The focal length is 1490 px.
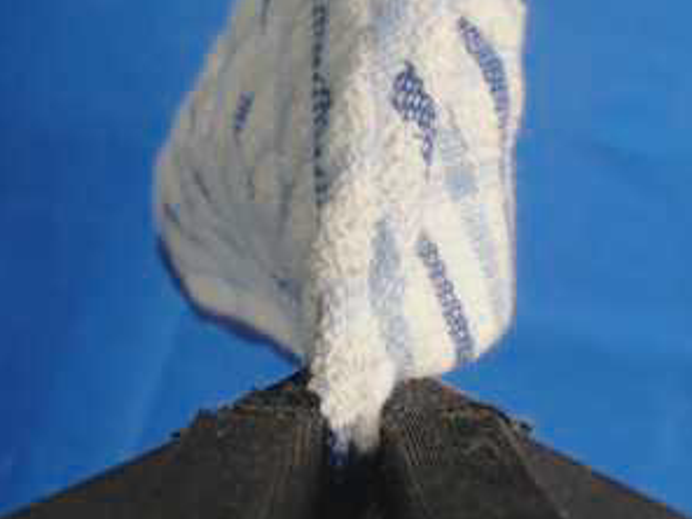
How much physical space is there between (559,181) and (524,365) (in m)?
0.088

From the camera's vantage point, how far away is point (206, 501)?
11.1cm

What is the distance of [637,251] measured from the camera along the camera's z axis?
0.567 m

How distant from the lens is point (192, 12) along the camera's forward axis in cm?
64.5

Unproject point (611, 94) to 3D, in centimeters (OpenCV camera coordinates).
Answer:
(10.8, -6.7, 61.3)

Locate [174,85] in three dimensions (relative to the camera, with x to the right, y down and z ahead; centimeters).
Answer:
(-7.1, -7.2, 62.1)

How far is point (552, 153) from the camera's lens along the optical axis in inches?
23.48

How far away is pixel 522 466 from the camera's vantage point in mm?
119

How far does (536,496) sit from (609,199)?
48.1 cm

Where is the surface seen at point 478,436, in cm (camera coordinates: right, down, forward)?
(1.2, 1.5, 13.0)

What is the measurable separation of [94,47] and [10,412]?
0.180m

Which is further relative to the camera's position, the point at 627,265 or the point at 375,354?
the point at 627,265

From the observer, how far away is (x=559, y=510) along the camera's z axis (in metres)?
0.107

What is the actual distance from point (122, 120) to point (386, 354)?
485 mm

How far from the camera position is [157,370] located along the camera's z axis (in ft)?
1.765

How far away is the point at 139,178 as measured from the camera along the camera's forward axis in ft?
1.939

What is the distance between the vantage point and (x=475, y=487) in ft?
0.376
